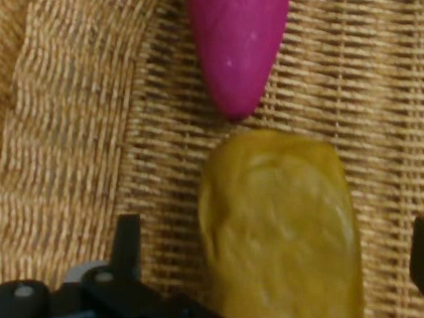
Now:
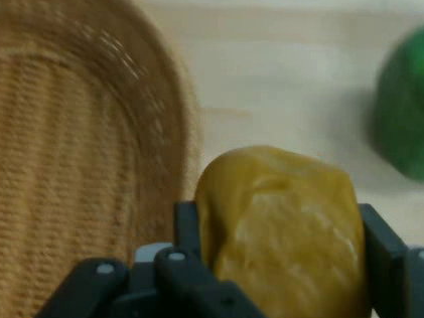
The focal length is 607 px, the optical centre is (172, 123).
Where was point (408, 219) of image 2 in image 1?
out of view
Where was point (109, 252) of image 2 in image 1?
out of view
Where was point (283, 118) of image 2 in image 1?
out of view
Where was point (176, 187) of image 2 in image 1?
out of view
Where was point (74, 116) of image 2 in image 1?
out of view
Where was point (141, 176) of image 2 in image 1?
out of view
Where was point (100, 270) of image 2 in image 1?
on the gripper
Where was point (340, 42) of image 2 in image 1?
out of view
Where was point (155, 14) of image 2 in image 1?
out of view
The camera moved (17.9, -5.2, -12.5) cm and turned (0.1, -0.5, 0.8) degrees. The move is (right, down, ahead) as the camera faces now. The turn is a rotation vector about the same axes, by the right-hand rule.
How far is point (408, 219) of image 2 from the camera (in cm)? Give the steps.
In image 1: out of view, so can't triangulate
Estimated depth ≈ 35.4 cm
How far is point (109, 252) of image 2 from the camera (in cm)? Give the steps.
In image 1: out of view, so can't triangulate
Estimated depth ≈ 36.7 cm
